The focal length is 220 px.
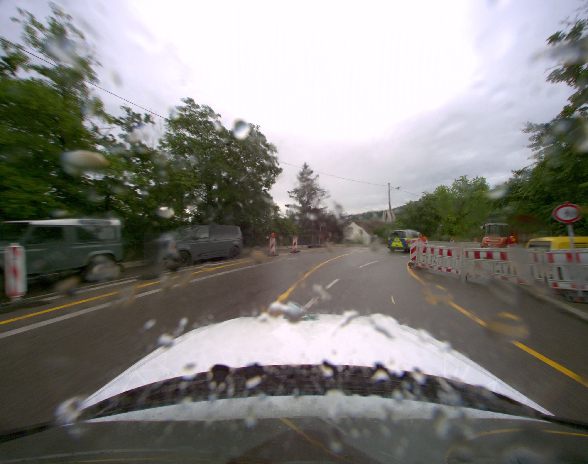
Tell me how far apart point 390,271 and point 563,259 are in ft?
15.1

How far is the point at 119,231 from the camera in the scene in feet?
25.2

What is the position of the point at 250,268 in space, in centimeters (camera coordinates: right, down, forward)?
(-201, 159, 928)

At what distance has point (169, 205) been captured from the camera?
13.4m

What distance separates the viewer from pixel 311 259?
40.3 ft

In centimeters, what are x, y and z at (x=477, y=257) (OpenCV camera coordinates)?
(596, 87, 732)

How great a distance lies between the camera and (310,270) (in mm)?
9016

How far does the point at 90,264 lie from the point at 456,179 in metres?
56.4

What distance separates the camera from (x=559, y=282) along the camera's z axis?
546cm

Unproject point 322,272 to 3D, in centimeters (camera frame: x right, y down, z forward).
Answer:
(97, 160, 856)

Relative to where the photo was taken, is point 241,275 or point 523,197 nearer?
point 241,275

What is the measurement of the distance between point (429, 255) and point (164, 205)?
1465 cm

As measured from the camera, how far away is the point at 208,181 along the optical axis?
1495cm

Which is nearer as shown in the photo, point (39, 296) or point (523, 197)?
point (39, 296)

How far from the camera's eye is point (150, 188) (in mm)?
13476

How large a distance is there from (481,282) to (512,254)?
1349 millimetres

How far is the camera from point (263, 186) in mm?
21155

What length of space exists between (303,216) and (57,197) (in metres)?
23.7

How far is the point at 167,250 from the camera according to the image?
30.5 ft

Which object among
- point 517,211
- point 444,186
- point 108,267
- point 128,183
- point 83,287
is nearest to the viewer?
point 83,287

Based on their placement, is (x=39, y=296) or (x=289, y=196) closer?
(x=39, y=296)

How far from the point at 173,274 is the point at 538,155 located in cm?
1481

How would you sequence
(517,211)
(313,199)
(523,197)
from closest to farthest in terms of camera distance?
(523,197) → (517,211) → (313,199)
